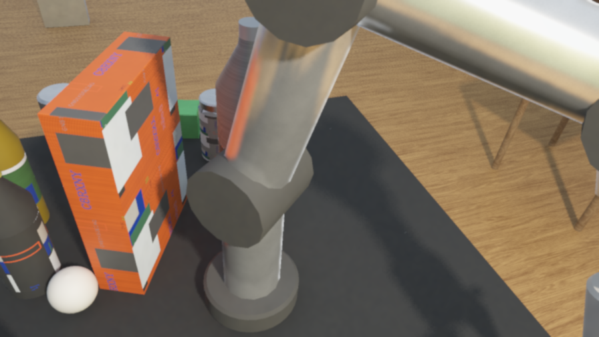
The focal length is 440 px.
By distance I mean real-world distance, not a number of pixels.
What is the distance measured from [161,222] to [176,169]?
3.22 inches

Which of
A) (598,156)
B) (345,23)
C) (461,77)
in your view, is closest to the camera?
(345,23)

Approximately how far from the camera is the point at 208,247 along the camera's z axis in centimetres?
63.7

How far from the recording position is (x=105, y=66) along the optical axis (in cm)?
47.7

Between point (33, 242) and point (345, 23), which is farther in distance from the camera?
point (33, 242)

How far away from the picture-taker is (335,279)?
61.0 centimetres

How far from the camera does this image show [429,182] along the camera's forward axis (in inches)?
67.94

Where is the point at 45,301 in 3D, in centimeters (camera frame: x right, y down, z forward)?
(-31.7, 16.6, 55.2)

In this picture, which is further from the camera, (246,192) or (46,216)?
(46,216)

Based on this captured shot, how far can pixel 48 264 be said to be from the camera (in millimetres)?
546

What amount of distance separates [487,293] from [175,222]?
1.501ft

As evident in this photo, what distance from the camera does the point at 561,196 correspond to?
5.647ft

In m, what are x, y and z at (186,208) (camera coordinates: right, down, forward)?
(-0.177, 0.062, 0.693)

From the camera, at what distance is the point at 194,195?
1.438 ft

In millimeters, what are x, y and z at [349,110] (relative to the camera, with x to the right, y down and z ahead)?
(109, -125, 952)

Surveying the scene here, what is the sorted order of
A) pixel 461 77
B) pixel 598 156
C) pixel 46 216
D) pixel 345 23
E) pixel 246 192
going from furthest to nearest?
pixel 461 77 > pixel 46 216 > pixel 246 192 > pixel 598 156 > pixel 345 23

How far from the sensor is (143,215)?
53.2 centimetres

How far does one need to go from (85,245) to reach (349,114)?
592 millimetres

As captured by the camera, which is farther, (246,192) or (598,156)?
(246,192)

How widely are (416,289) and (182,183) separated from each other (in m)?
0.374

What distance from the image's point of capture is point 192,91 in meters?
2.123

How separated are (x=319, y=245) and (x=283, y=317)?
13.7 centimetres

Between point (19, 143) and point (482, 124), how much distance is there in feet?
6.429
